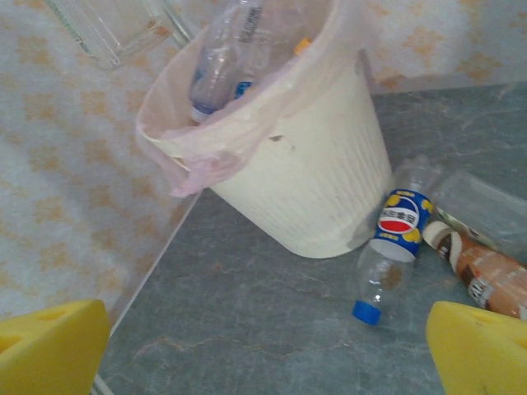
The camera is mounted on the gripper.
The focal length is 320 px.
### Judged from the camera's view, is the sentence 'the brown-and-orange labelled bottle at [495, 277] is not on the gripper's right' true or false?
False.

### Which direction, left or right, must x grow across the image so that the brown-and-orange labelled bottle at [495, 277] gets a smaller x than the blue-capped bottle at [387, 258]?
Left.

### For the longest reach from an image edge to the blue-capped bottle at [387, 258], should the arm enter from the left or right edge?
Left.

